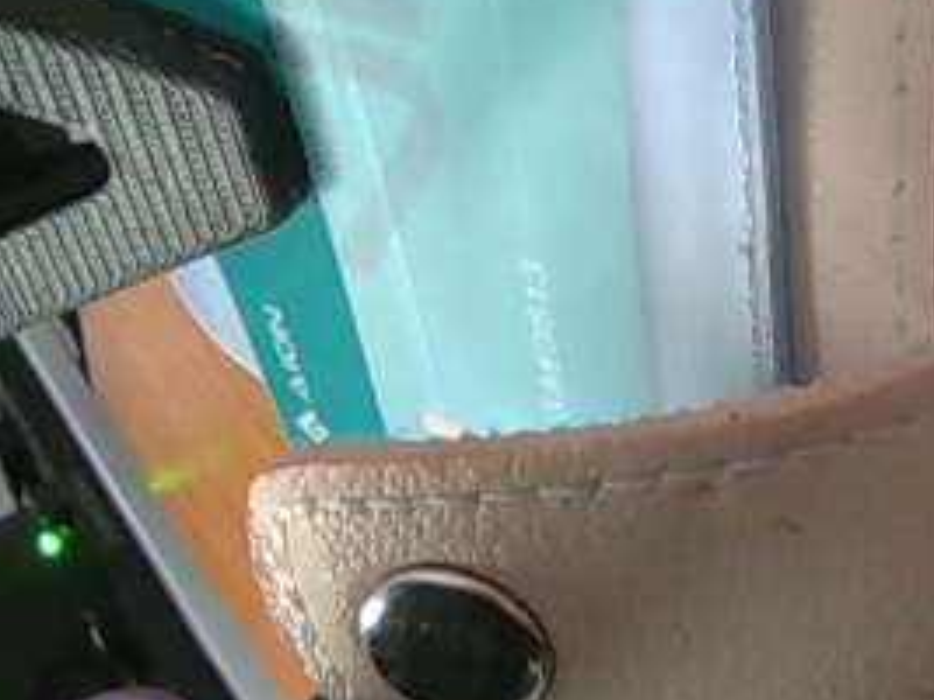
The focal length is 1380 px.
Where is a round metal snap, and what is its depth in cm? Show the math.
Position in the image: (453, 642)
Edge pixels: (365, 599), (544, 688)
Apparent size = sqrt((544 - 365)^2 + (688 - 599)^2) = 200 px
Physical size ≈ 1.0 cm
Distance from the camera = focal length * physical size / apparent size = 1380 * 1.0 / 200 = 6.9 cm
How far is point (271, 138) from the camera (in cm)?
11.8
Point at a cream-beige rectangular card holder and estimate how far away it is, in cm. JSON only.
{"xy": [827, 565], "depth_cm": 6.7}
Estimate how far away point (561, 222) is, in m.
0.100
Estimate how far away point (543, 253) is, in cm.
10.3
